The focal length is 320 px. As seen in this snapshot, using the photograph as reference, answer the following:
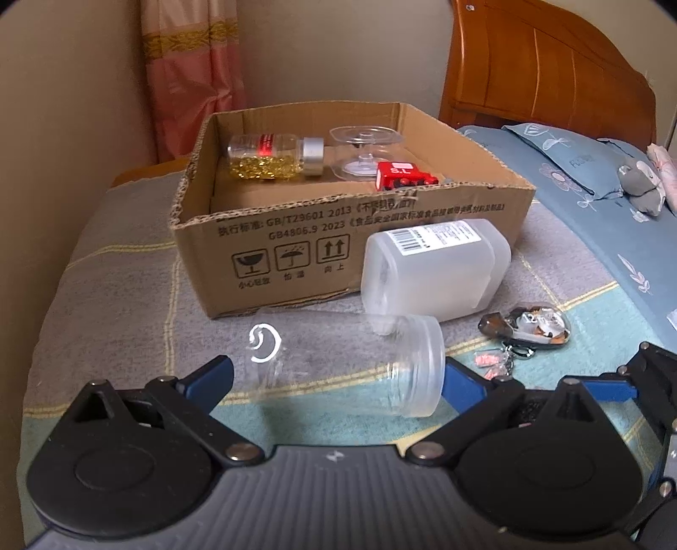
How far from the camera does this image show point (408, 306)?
0.560 feet

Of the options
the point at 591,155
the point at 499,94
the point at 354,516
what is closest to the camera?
the point at 354,516

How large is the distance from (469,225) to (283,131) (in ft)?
0.885

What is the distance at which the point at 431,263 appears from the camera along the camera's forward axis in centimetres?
16.1

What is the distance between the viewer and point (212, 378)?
111 millimetres

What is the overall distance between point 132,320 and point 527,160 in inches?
38.76

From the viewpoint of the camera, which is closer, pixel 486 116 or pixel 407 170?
pixel 407 170

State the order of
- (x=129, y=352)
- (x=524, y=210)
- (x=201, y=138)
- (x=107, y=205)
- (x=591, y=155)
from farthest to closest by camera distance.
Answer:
(x=591, y=155) > (x=107, y=205) > (x=201, y=138) > (x=524, y=210) > (x=129, y=352)

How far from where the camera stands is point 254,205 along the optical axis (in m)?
0.264

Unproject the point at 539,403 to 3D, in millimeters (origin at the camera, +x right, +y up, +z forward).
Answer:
(64, -37, 78)

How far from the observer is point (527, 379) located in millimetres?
176

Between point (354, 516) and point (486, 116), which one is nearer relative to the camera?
point (354, 516)

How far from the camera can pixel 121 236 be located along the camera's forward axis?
0.823 ft

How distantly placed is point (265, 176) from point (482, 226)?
8.07 inches

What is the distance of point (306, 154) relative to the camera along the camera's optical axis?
27.6 cm

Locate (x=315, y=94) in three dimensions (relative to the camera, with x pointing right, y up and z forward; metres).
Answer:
(-0.068, 0.637, 0.923)

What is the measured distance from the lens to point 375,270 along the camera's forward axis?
17.8cm

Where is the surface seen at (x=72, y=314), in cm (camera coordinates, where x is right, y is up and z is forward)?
(-20.8, -2.4, 18.5)

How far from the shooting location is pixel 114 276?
21.6cm

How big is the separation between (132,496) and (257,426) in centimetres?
12.1

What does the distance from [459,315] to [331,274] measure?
88 millimetres

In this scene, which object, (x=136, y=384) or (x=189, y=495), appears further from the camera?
(x=136, y=384)

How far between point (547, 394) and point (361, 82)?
3.662ft
